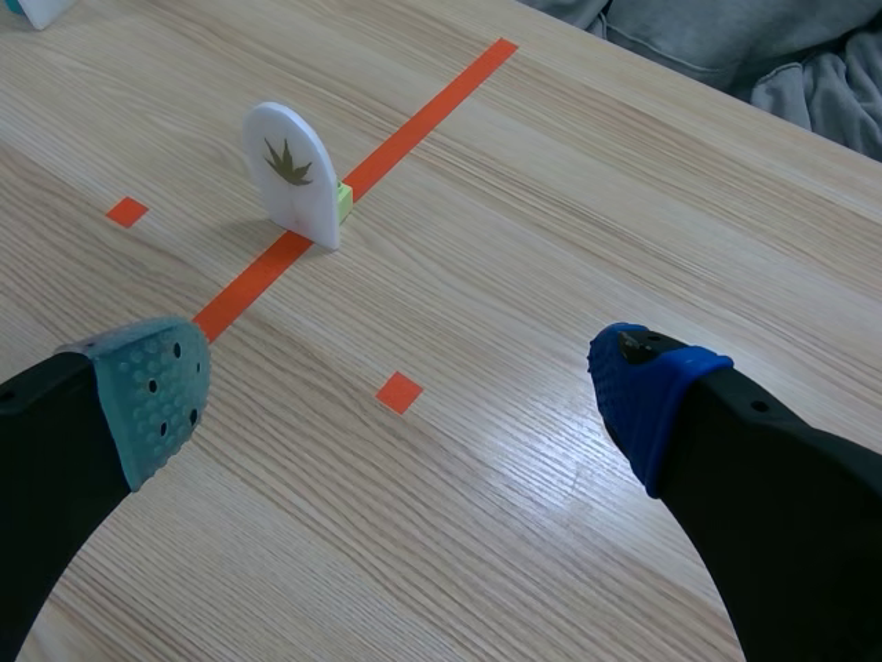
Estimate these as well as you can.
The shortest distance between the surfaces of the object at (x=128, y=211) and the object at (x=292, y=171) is 0.080 m.
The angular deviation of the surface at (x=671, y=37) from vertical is 41 degrees.
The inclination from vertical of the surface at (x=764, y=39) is 6 degrees.
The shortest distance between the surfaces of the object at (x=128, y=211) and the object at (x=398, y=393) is 0.199 m.
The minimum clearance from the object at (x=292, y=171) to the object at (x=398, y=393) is 0.093 m.
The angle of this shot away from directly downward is 29 degrees.
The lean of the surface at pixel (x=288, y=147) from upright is 7 degrees.
